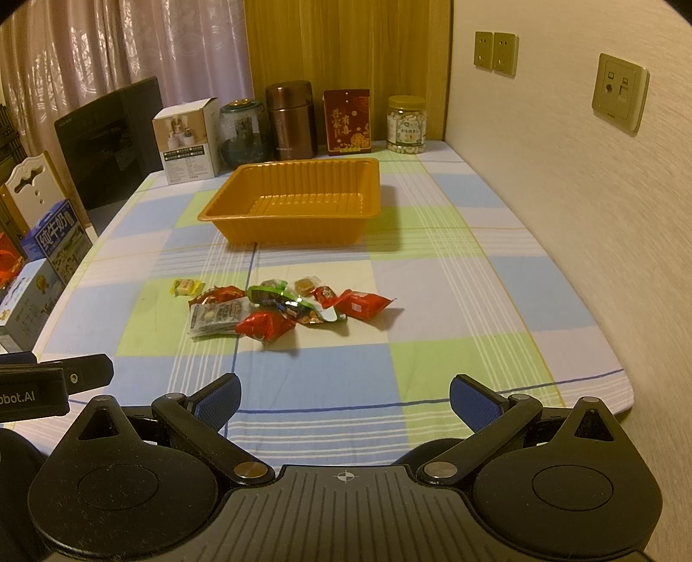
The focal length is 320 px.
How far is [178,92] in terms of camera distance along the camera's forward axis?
1.236 m

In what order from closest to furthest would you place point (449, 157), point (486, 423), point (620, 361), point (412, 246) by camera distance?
point (486, 423)
point (620, 361)
point (412, 246)
point (449, 157)

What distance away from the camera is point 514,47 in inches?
15.41

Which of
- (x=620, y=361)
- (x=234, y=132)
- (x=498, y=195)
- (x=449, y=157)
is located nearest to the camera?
(x=620, y=361)

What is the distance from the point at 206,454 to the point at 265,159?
77.8 centimetres

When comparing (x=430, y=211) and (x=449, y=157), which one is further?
(x=449, y=157)

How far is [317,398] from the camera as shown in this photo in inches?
12.00

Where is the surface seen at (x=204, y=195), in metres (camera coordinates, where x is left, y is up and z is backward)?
(0.312, 0.227, -0.636)

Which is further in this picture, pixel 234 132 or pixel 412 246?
pixel 234 132

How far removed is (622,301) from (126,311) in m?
0.678

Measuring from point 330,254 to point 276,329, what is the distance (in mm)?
171

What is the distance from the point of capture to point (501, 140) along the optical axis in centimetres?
53.7

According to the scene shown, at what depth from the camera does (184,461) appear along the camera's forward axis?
55 millimetres

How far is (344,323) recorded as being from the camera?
37.1cm

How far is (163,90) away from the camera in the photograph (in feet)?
4.039

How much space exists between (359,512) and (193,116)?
0.774 metres

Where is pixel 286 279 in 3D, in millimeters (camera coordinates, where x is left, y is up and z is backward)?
(81, 27, -432)

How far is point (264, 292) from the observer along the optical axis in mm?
362

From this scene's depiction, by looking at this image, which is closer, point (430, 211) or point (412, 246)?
point (412, 246)

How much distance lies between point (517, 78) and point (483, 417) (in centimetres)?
60.3

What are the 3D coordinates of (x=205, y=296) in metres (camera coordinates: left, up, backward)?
(0.186, 0.003, -0.397)

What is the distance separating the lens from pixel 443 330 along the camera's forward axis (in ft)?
1.179

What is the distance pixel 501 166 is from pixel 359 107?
1.133 feet
